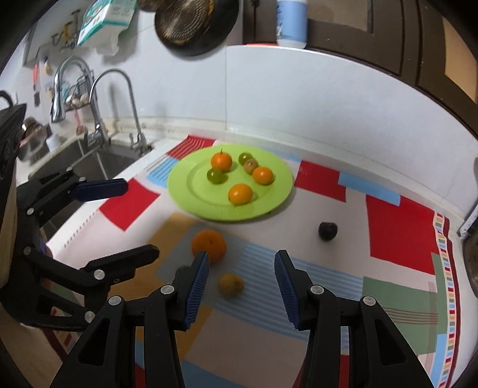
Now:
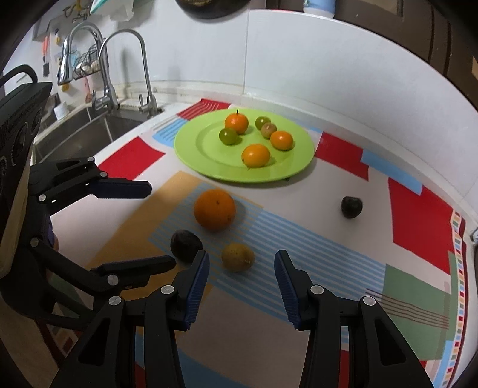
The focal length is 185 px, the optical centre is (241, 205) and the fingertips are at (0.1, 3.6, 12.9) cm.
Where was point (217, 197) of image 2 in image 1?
[210, 237]
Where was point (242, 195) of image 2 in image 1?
[230, 231]
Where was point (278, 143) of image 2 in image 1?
[260, 179]
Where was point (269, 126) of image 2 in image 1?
[250, 163]
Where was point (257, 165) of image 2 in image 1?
[242, 203]
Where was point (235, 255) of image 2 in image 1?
[228, 283]
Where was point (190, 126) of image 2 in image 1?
[180, 165]
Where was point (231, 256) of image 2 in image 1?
[225, 284]
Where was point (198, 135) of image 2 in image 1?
[188, 175]
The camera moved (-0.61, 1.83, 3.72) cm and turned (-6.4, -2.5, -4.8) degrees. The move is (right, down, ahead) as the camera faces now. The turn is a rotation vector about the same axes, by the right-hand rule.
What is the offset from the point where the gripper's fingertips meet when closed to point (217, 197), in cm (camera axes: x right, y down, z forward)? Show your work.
In image 1: (210, 237)
Lens distortion: small
With the camera's turn undone = (210, 237) rotated by (6.4, 2.5, 4.8) degrees = (217, 214)
Disparity in y = 214 − 197 = 17 px
Pixels from centre = 214 − 205 = 9 px
Depth = (focal length × move down − pixels from centre × move ahead) / disparity = (185 × 1.83 − 9 × 3.72) / 17 = (338.55 − 33.48) / 17 = 305.07 / 17 = 17.9 cm
Right of the camera = (x − centre x) × depth / focal length = (217 − 241) × 17.9 / 185 = -2.3 cm
Down from the camera = (y − centre y) × depth / focal length = (197 − 205) × 17.9 / 185 = -0.8 cm
From the fingertips = (right, down, depth) − fingertips = (-2.3, -0.8, 17.9) − (0.1, 3.6, 12.9) = (-2.4, -4.4, 5.0) cm
Would closing now pinch that exact spot? no
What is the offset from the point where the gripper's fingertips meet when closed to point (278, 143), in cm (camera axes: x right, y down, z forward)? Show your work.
In image 1: (260, 179)
Lens distortion: too large to triangulate
Estimated depth ≈ 26.5 cm
Right of the camera ≈ 5.6 cm
Down from the camera ≈ -9.4 cm
From the fingertips = (right, down, depth) − fingertips = (5.6, -9.4, 26.5) − (0.1, 3.6, 12.9) = (5.5, -13.0, 13.6) cm
Would closing now pinch that exact spot? no
